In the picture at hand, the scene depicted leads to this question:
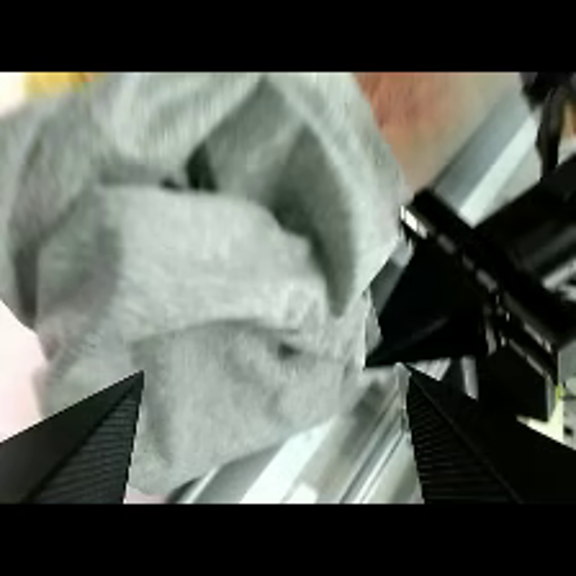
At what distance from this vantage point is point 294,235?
0.879 ft

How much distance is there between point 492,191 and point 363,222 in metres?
0.459

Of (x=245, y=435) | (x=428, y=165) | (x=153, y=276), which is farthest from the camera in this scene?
(x=428, y=165)

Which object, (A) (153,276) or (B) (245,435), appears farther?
(B) (245,435)

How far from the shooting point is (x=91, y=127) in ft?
0.781

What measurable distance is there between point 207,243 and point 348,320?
88mm

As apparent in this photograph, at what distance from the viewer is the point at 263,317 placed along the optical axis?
25.1 centimetres

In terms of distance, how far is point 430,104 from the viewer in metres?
0.530

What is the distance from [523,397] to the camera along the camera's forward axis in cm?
65.0

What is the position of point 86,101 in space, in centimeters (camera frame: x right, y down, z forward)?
(-6.9, -7.5, 23.6)

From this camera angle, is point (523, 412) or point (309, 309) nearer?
point (309, 309)

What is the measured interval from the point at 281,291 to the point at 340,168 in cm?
5.7

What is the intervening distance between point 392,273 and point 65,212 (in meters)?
0.352

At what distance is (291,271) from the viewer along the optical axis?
25.5 cm

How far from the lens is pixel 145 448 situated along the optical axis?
29.2 cm

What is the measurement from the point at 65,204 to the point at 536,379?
20.93 inches

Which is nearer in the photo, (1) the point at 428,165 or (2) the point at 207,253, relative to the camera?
(2) the point at 207,253

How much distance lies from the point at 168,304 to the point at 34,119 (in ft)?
0.278

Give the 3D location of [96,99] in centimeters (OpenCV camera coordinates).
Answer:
(-6.6, -7.7, 23.8)

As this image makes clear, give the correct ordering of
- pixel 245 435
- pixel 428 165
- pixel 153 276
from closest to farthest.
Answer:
pixel 153 276
pixel 245 435
pixel 428 165

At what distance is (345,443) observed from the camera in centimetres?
50.1

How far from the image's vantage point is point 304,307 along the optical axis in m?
0.262

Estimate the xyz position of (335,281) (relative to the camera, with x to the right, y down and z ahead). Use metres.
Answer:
(0.029, -0.007, 0.271)
